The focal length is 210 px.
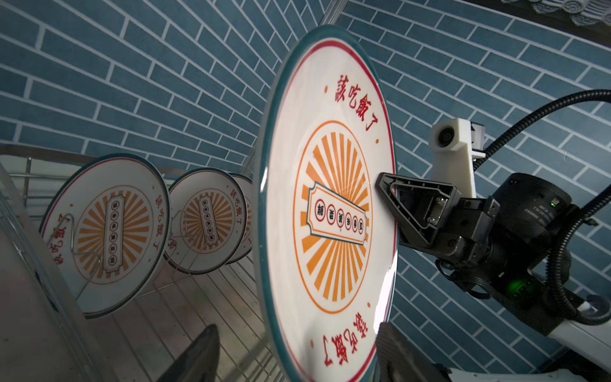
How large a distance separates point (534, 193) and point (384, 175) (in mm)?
163

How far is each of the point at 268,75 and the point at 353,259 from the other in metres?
0.721

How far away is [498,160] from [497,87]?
0.579 feet

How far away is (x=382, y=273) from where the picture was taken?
188 millimetres

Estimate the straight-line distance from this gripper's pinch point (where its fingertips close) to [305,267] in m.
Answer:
0.027

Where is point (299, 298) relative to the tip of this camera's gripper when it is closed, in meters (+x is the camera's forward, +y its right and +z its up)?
(0.007, 0.002, 0.011)

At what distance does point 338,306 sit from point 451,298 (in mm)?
633

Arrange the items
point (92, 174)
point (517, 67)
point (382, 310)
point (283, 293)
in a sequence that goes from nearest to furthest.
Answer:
point (283, 293) < point (382, 310) < point (92, 174) < point (517, 67)

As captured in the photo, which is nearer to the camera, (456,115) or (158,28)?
(158,28)

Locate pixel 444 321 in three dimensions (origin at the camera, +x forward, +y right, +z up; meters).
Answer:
(0.600, 0.413, -0.295)

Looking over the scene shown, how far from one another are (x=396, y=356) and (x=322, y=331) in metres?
0.049

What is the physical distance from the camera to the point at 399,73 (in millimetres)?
657

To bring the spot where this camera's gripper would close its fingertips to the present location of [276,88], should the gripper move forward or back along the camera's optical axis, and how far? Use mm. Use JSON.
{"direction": "back", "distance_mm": 17}

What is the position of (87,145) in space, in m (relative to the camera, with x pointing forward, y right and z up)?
(0.469, -0.459, 0.131)

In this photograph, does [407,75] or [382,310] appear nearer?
[382,310]

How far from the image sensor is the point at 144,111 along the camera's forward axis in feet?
1.672

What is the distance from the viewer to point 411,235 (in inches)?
7.88

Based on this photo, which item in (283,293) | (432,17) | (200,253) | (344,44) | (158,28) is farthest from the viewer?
(432,17)

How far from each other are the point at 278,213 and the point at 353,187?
91 mm

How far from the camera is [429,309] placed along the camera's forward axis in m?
0.615

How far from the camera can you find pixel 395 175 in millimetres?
189

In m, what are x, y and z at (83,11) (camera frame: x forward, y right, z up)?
(0.361, -0.358, 0.311)

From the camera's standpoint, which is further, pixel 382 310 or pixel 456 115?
pixel 456 115

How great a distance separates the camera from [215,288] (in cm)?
41.8

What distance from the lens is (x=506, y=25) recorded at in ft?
1.795

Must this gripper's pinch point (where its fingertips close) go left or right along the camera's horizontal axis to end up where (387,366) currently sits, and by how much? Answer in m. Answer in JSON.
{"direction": "right", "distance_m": 0.035}

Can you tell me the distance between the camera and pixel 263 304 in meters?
0.076
